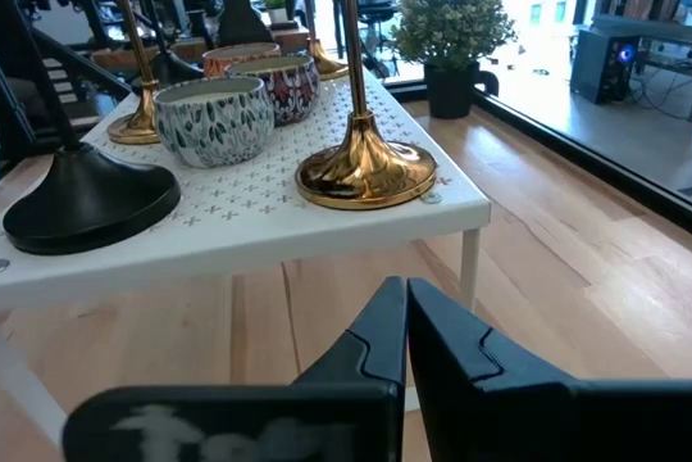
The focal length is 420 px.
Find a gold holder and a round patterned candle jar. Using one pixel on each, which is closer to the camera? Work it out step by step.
Gold holder: at (132, 130), depth ~ 25.9 cm
Round patterned candle jar: at (214, 111), depth ~ 19.4 cm
Compare the depths: 19.4 < 25.9
Closer to the camera: round patterned candle jar
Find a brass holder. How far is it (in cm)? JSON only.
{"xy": [368, 173], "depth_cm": 17.5}
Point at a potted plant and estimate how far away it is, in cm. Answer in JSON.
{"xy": [450, 31], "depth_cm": 55.6}
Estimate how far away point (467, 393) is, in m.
0.06
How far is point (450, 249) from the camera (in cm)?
37.9
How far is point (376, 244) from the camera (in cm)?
16.8
